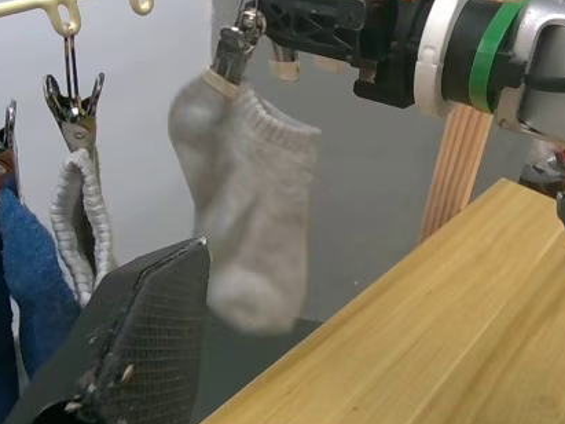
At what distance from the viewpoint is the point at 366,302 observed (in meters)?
0.47

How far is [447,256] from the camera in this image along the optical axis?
53.1cm

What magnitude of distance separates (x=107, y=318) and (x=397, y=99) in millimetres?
198

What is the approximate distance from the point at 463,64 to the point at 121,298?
18.1 cm

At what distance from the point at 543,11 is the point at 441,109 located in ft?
0.19

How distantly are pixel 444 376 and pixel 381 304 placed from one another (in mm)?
86

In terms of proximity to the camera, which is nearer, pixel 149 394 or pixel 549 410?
pixel 149 394

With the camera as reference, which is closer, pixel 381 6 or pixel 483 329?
pixel 381 6

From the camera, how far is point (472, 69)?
211 millimetres

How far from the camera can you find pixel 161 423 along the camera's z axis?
0.256ft

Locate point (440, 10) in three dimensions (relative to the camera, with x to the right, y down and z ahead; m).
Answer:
(0.064, -0.082, 0.213)

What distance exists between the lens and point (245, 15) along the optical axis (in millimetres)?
244

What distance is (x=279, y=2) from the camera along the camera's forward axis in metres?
0.25

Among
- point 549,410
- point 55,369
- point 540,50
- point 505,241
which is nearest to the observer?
point 55,369

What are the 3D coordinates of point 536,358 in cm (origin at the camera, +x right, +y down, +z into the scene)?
(20.9, 12.1, 42.7)

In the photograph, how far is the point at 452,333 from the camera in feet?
1.47

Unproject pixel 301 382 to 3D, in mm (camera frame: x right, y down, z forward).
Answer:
(15, 123, 396)

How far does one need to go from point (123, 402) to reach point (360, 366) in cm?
36.6

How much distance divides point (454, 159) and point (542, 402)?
0.23m

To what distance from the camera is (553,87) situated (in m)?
0.20

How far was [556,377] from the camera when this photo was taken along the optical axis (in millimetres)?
412

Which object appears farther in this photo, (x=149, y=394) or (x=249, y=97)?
(x=249, y=97)

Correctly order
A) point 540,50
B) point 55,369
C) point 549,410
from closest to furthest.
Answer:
1. point 55,369
2. point 540,50
3. point 549,410
